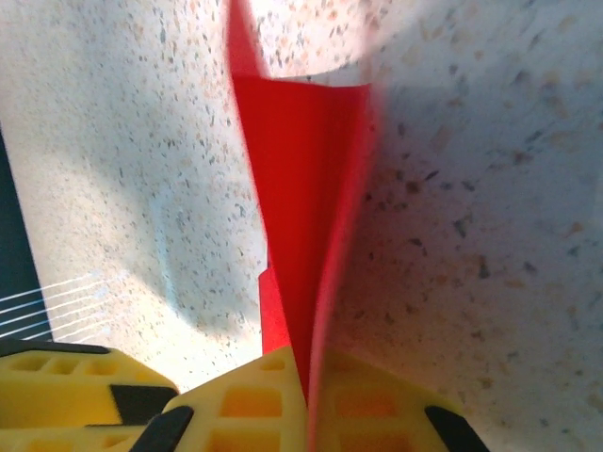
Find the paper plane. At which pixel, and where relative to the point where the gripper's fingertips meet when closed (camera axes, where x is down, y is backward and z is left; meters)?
(301, 188), offset (-0.044, 0.007, 0.002)

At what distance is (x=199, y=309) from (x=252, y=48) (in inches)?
4.36

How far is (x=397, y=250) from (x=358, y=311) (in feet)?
0.07

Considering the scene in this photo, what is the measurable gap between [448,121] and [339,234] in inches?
1.43

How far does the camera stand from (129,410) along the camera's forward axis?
4.71 inches

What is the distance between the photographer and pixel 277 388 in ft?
0.23

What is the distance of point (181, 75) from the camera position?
0.432ft

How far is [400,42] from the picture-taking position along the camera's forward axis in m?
0.07

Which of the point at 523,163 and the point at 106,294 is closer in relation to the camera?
the point at 523,163

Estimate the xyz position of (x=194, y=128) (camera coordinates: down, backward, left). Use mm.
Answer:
(-37, -133, 39)

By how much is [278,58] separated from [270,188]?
0.04 meters

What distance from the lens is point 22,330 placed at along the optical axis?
0.56 metres

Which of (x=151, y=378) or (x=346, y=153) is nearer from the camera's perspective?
(x=346, y=153)

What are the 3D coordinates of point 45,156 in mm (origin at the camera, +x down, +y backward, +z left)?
(-63, -317, 223)

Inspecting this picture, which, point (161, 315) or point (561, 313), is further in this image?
point (161, 315)

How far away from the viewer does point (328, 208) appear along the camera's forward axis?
0.09 meters

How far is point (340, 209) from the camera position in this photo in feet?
0.29

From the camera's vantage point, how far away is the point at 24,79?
30.9 centimetres
